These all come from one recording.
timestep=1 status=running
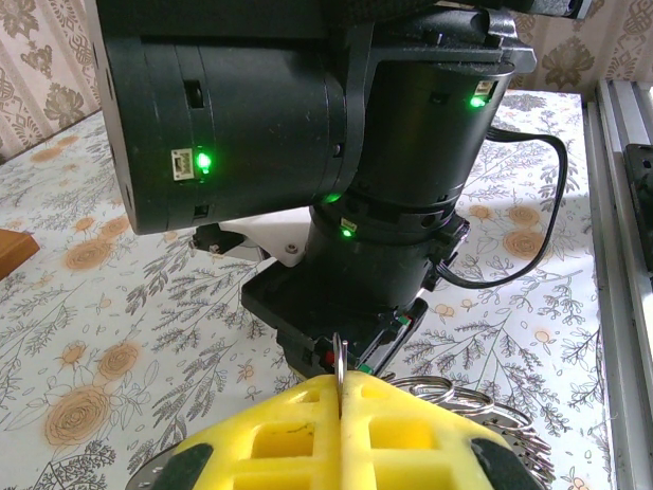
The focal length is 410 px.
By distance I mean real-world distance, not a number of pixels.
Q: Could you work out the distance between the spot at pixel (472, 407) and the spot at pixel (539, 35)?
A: roughly 56.4 centimetres
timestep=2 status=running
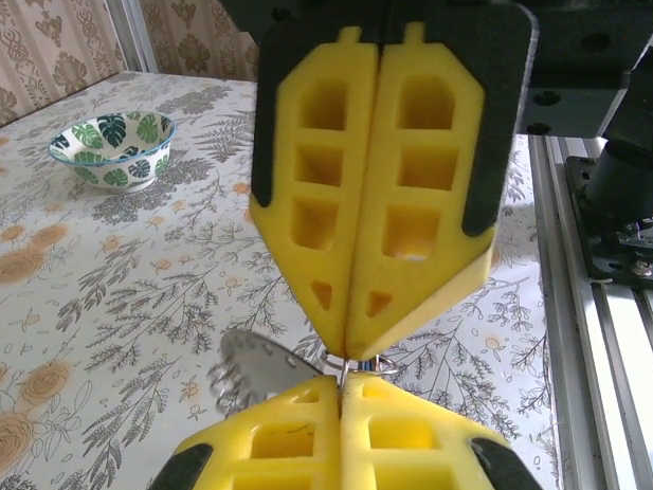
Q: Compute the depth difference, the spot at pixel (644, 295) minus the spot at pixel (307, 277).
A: roughly 22.7 centimetres
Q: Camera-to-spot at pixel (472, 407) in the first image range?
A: roughly 24.6 centimetres
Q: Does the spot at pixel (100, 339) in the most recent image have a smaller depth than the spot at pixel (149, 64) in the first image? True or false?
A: false
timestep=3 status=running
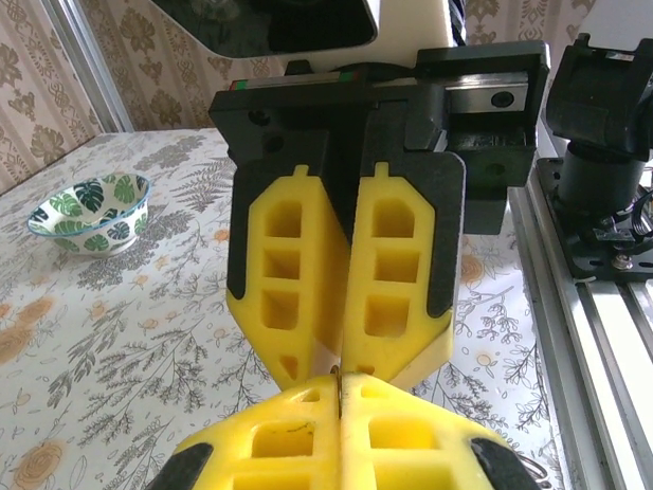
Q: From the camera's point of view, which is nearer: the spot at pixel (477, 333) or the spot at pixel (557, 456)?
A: the spot at pixel (557, 456)
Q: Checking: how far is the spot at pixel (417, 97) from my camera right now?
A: roughly 10.7 centimetres
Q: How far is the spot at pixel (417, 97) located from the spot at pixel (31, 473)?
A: roughly 31.8 centimetres
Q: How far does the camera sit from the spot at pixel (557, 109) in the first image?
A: roughly 53.2 centimetres
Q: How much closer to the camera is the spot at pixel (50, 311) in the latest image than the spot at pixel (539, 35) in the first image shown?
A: 19.4 centimetres
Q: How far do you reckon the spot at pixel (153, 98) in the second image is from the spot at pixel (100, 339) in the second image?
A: roughly 48.2 centimetres
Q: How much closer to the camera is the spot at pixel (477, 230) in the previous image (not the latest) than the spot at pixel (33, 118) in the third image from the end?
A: 52.2 centimetres
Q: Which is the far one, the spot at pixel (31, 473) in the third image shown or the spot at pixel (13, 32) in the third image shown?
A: the spot at pixel (13, 32) in the third image shown
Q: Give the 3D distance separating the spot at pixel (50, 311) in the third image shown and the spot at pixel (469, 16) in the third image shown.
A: roughly 63.0 centimetres
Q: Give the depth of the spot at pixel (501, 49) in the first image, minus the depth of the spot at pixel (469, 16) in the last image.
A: -44.9 centimetres
